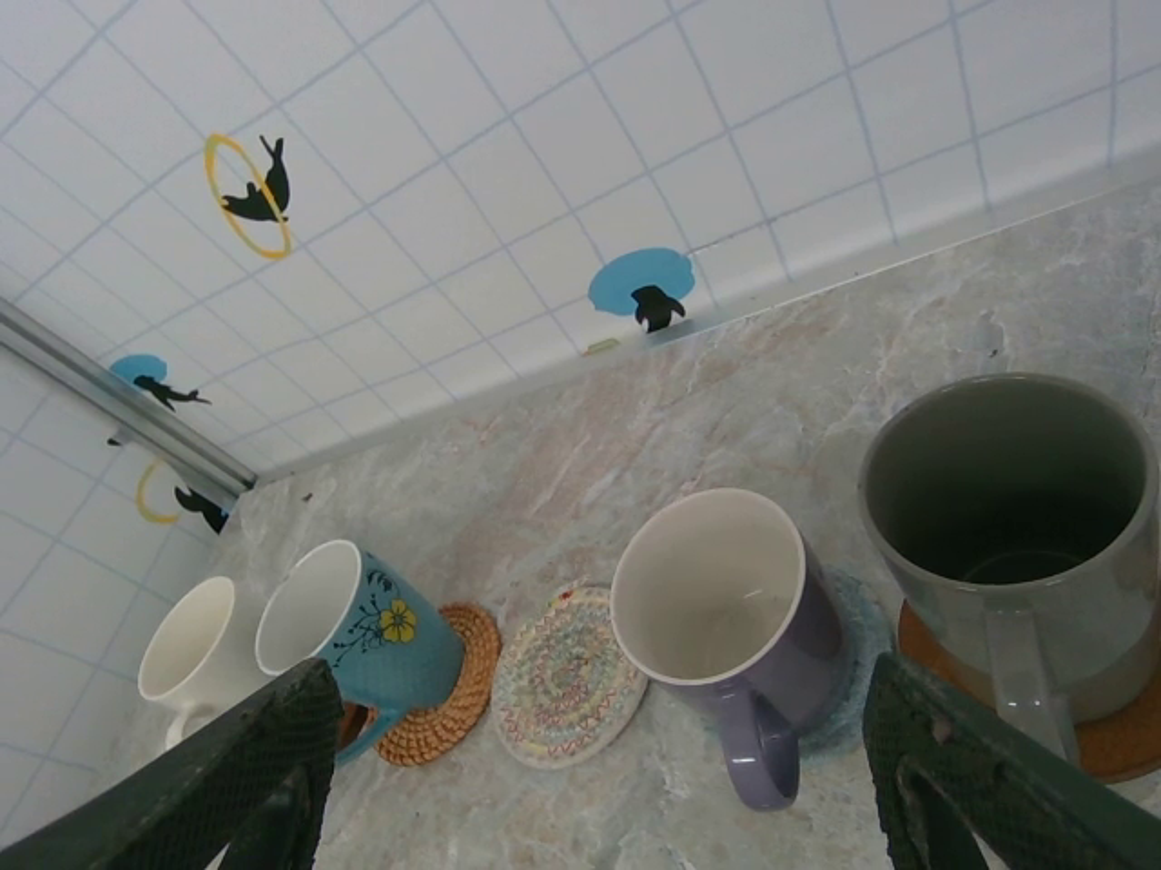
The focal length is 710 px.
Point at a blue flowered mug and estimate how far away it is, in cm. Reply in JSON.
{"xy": [396, 633], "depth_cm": 39.7}
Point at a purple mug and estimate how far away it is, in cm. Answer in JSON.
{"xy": [722, 608], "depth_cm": 35.8}
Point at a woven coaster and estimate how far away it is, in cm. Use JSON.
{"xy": [1121, 742], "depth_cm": 25.0}
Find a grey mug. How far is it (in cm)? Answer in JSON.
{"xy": [1009, 484], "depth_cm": 26.4}
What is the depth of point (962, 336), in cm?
40.5
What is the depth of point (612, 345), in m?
0.62
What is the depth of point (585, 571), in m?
0.45
